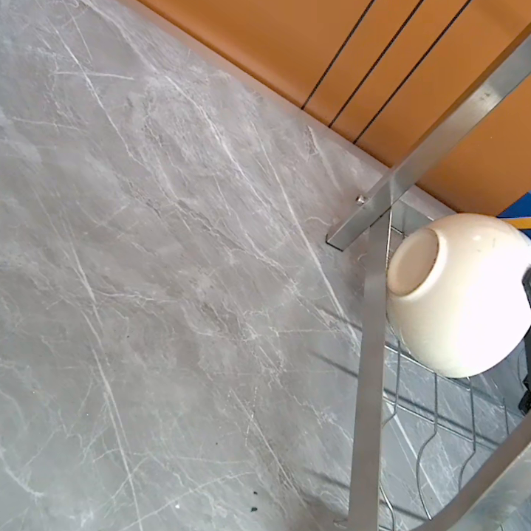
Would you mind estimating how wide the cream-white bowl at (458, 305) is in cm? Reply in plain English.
To grasp the cream-white bowl at (458, 305), the gripper must open about 9.6 centimeters.

